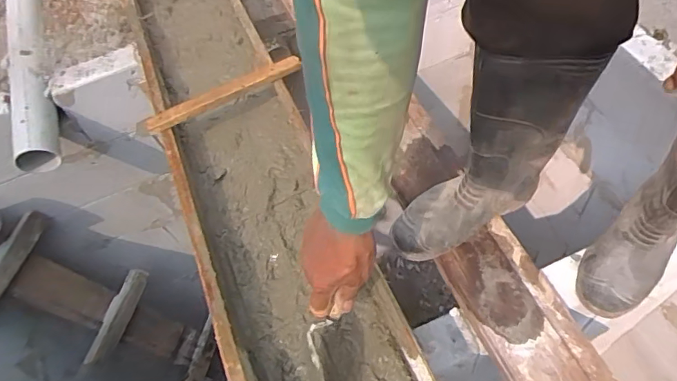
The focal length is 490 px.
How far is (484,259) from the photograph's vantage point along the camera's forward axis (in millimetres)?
767

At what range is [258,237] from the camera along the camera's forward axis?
2.684 feet

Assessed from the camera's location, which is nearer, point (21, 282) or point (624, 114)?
point (624, 114)

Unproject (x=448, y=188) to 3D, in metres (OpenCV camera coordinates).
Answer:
(0.180, -0.003, 0.797)

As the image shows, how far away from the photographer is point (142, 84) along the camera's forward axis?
1253 mm

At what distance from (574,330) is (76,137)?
1161 millimetres

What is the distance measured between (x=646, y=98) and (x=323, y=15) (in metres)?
0.920

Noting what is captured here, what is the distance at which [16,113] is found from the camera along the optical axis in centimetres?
113.2

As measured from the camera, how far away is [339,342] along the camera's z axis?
2.359ft

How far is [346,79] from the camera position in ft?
1.281

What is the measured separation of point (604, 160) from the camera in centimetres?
120.2

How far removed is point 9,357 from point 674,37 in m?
1.801

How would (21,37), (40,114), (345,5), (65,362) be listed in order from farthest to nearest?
(65,362) → (21,37) → (40,114) → (345,5)

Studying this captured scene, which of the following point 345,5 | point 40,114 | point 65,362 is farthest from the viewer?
point 65,362

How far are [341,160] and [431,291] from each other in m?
2.018

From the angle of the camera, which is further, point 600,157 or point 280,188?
point 600,157

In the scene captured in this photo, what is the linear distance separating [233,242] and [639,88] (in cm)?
87.3

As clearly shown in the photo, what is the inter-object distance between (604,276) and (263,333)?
0.526 metres

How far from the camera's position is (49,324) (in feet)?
4.824

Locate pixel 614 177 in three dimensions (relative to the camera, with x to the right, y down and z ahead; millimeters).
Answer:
(704, -34, 1210)

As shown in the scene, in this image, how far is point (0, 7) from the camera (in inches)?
55.65

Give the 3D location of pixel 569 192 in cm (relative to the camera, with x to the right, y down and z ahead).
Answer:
(67.0, 0.7, 138.5)

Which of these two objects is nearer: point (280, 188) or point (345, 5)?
point (345, 5)
